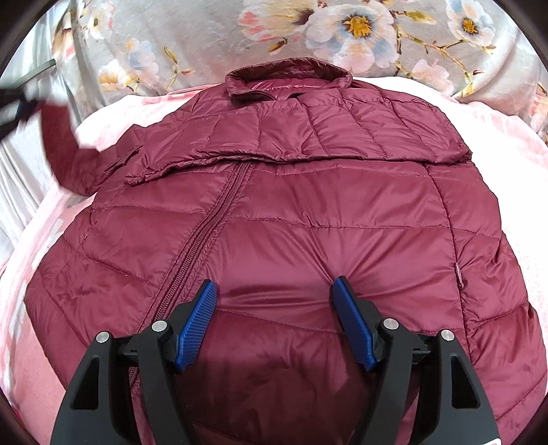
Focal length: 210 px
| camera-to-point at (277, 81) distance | 13.3 in |
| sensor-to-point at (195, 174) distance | 7.2 in |
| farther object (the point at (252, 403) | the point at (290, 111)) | the point at (290, 111) |
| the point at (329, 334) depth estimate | 3.8 in |
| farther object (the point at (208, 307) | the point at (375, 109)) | the point at (375, 109) |
